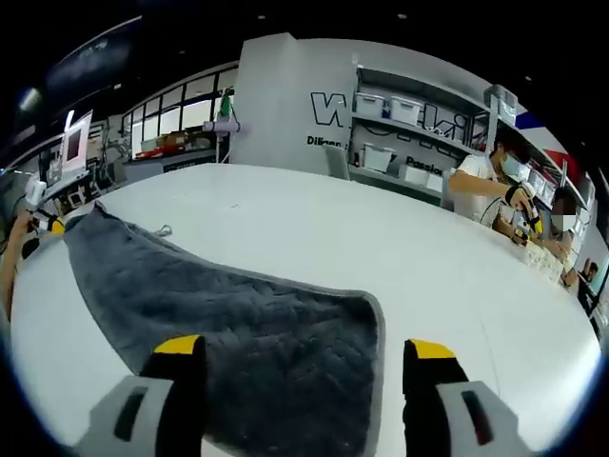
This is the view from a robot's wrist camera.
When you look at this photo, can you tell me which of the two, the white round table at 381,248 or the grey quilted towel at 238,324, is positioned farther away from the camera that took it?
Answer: the white round table
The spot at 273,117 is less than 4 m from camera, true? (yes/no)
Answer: yes
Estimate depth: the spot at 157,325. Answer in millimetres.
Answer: 126 mm
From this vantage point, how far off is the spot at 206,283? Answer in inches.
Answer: 7.1 in
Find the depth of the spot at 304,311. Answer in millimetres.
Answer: 168 mm
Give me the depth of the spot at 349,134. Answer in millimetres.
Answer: 2135 mm
